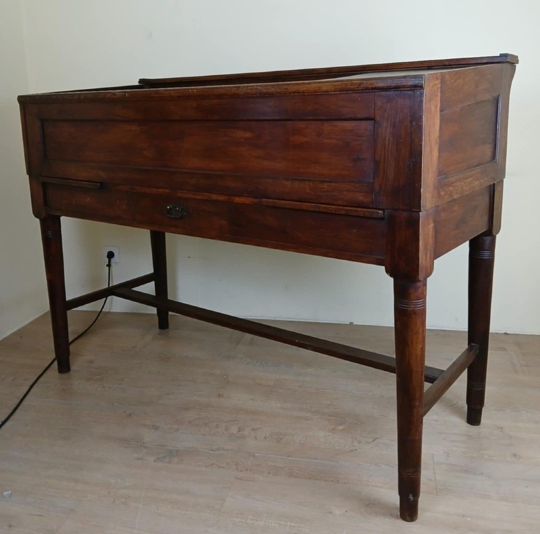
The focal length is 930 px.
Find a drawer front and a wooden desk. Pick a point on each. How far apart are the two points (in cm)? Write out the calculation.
Drawer front: pixel (226, 221), depth ≈ 292.6 cm
Wooden desk: pixel (294, 194), depth ≈ 271.3 cm
Gap across the image ≈ 22.1 cm
Depth gap = 292.6 − 271.3 = 21.3 cm
Straight-line distance = √(gap across the image² + depth gap²) = √(22.1² + 21.3²) = 30.7 cm
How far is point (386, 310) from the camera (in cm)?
424.9
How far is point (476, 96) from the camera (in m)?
2.704
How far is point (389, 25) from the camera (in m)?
3.872
